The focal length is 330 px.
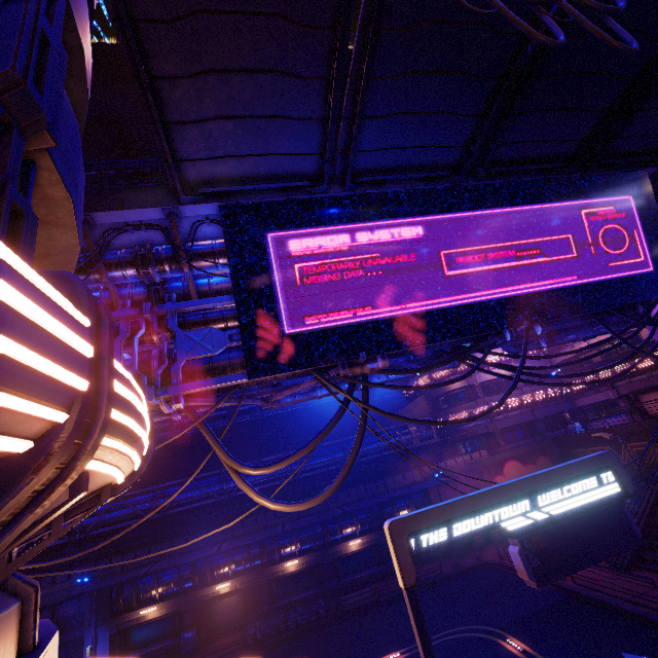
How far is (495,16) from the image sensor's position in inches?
261

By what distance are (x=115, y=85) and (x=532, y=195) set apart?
69435 millimetres

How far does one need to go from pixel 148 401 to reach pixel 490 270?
31.0 feet

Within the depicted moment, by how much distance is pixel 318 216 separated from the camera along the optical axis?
8602 millimetres

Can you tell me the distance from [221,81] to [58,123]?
4457mm

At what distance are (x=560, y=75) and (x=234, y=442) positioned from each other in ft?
133

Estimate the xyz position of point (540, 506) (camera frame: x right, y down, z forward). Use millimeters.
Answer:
(4144, 3479, 6453)

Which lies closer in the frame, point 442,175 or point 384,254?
point 384,254

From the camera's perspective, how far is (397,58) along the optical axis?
22.6 ft

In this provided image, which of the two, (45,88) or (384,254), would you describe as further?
(384,254)

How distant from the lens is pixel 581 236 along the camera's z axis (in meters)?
10.3

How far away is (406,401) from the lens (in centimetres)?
4112

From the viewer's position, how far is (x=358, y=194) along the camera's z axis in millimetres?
8914

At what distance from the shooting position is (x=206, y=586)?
78.7 feet

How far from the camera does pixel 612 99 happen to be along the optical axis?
9.23 meters

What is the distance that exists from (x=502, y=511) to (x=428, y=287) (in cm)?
538

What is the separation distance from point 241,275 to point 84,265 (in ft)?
13.3

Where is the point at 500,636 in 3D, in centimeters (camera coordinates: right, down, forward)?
(775, 1394, 1489)

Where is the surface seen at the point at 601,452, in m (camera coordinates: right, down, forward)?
(5.86, 2.66, 7.07)

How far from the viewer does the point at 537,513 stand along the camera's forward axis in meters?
6.39

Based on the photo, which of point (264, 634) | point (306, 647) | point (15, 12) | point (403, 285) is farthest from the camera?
point (264, 634)

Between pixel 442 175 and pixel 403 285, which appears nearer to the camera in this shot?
pixel 403 285

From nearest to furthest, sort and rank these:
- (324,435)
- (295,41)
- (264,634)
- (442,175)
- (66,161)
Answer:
1. (66,161)
2. (295,41)
3. (324,435)
4. (442,175)
5. (264,634)
